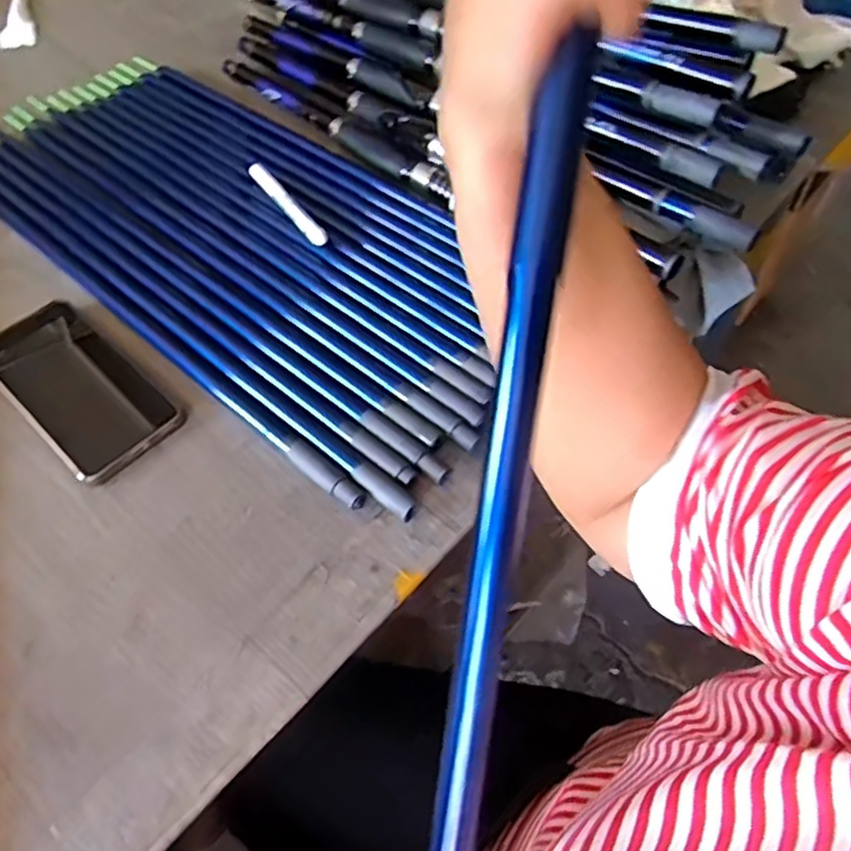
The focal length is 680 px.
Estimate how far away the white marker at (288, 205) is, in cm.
57.1
